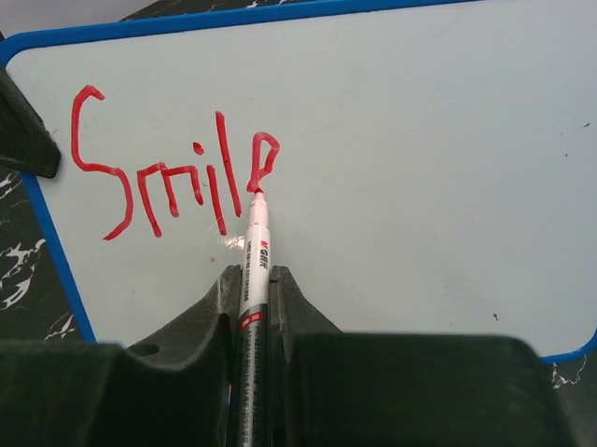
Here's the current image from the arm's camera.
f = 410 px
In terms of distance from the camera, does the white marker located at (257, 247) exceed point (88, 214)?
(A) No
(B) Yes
(A) No
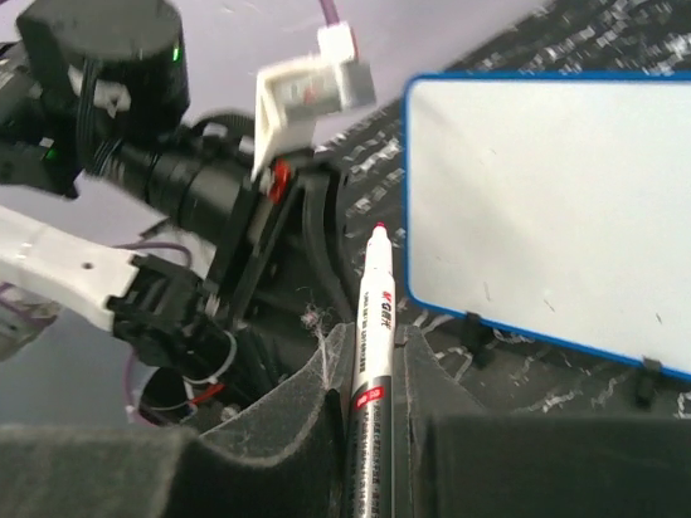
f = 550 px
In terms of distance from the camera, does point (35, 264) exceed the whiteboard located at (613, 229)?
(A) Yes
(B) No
(A) Yes
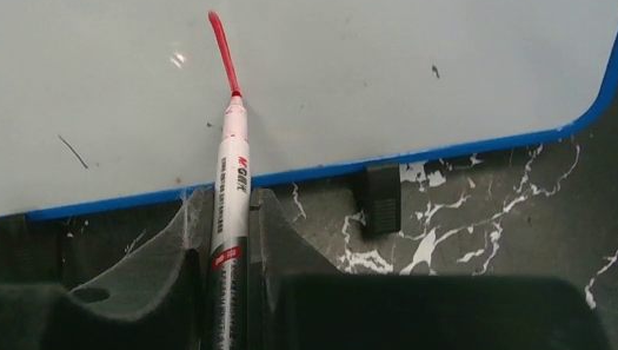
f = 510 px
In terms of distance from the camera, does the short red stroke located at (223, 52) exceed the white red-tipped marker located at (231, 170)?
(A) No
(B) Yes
(B) Yes
